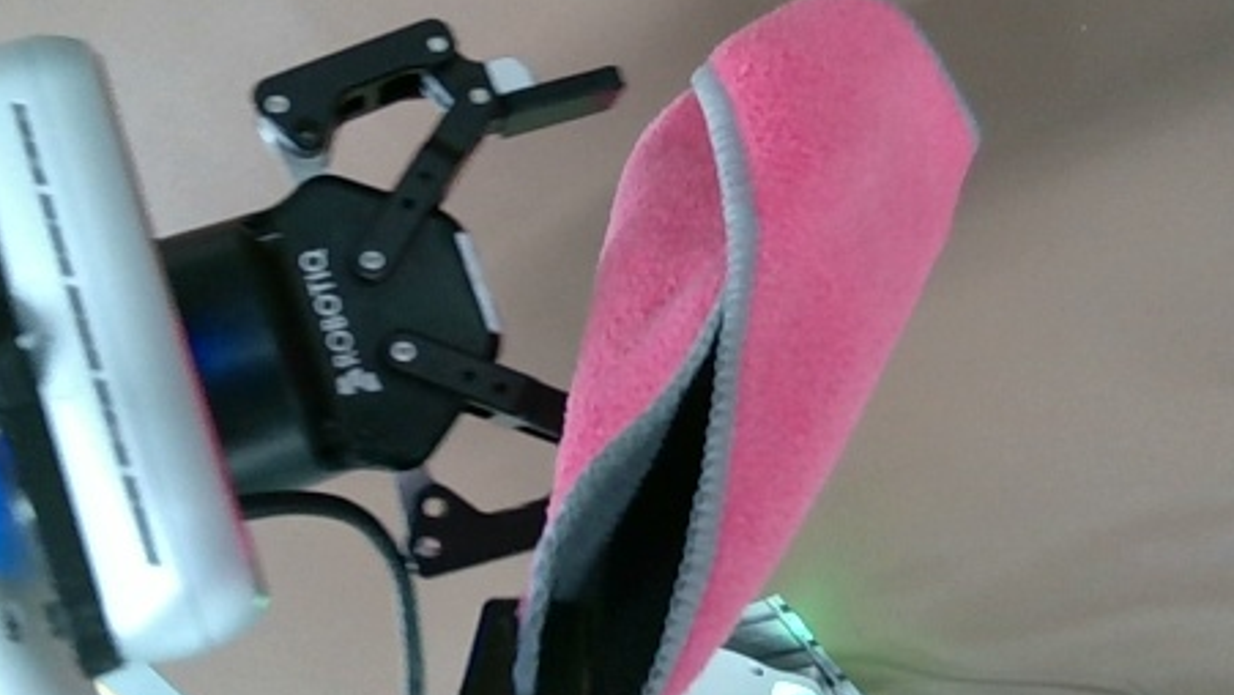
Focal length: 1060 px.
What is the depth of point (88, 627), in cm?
21.2
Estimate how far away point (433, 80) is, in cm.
29.3
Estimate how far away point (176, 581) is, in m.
0.21
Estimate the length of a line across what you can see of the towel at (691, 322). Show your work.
Physical span ≈ 4.8 cm
Endpoints: (598, 276), (862, 408)
Span in the image = √((862 − 598)² + (408 − 276)²) = 295 px
